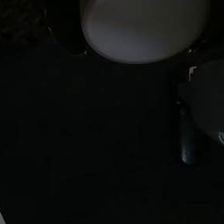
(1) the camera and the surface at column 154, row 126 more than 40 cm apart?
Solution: Yes
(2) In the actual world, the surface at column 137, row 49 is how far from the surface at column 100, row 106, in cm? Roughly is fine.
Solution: 54
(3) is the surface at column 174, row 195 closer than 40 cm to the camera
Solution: No
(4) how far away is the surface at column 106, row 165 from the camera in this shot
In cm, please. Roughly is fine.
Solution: 61
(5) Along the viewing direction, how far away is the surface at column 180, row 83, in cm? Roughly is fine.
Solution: 59
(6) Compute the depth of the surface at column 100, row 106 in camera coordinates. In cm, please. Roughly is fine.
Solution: 62
